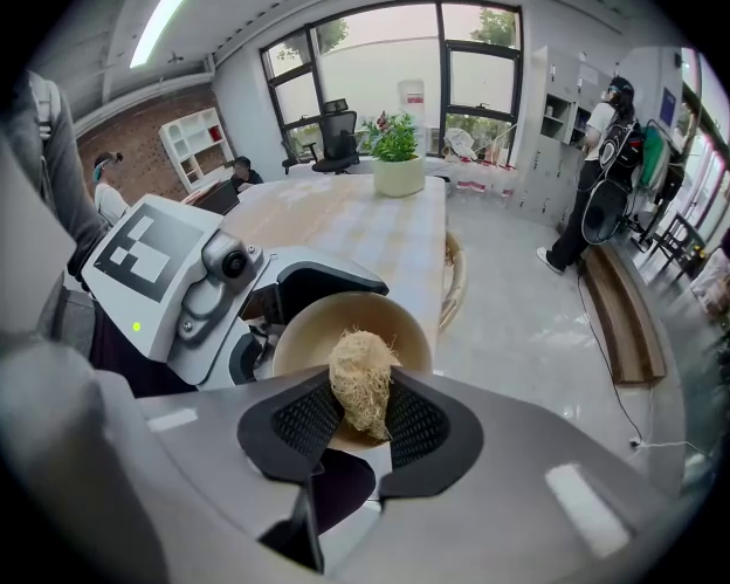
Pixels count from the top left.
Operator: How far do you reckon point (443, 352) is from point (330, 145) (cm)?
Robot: Straight line: 249.1cm.
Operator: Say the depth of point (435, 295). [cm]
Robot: About 20.3cm.
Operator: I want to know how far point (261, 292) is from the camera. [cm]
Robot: Approximately 12.3cm.
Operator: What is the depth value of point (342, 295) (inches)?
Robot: 6.1in.
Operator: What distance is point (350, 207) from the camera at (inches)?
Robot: 14.3in or so.
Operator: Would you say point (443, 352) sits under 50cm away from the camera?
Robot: No.
